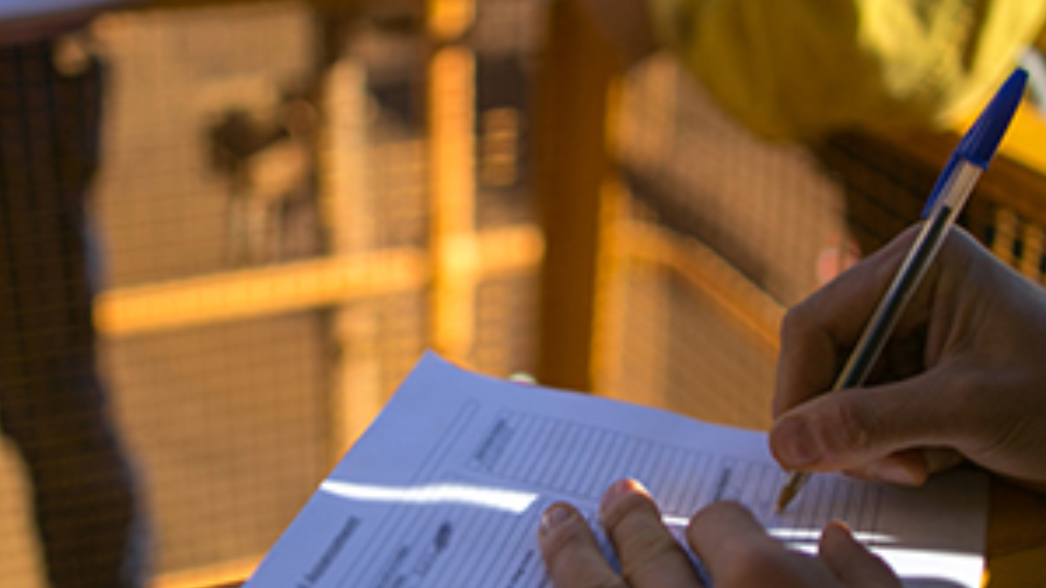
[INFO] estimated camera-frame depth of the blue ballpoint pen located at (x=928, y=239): 40.8 cm.
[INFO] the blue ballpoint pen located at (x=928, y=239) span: 14.1 cm.
